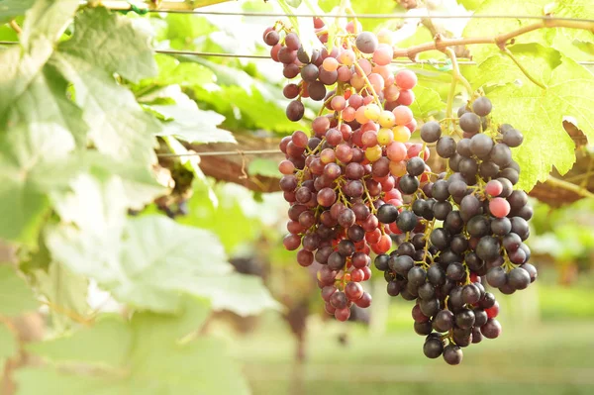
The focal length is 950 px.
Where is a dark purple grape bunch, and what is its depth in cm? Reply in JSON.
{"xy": [461, 236], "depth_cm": 76.4}
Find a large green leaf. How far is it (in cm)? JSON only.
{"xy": [157, 265], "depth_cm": 63.2}
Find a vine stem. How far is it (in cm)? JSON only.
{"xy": [453, 84], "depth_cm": 80.3}
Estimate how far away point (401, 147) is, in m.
0.789
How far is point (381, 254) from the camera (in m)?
0.819
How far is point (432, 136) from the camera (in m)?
0.780
